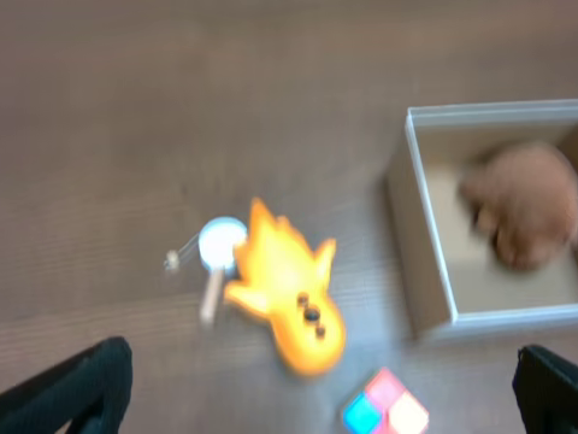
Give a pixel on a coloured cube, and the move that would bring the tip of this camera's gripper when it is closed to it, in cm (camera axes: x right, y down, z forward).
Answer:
(383,405), offset (6.5, 11.2, 20.0)

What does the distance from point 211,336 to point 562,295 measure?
349 mm

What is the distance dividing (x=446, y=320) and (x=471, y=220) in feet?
0.537

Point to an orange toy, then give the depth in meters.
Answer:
[289,291], 0.326 meters

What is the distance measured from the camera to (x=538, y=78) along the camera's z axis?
1.590 ft

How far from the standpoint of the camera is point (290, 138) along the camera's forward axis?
0.460 meters

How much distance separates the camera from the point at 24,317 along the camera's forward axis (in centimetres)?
38.8

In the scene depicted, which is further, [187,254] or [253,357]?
[187,254]

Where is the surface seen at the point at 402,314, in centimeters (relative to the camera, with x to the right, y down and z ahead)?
(11.1, 9.4, 37.1)

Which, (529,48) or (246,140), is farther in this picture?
(529,48)

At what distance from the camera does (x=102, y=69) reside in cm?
51.4

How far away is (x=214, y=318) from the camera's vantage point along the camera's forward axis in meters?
0.376

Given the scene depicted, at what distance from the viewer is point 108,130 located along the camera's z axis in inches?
18.68

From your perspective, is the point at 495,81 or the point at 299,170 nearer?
the point at 299,170

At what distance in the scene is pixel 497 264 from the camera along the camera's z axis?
38.5 cm

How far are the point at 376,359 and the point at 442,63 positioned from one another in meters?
0.386

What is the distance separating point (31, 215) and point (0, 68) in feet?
0.729

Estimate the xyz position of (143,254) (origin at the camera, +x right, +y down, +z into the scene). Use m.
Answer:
(-0.145, 0.038, 0.408)

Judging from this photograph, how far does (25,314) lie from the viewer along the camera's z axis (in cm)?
38.9
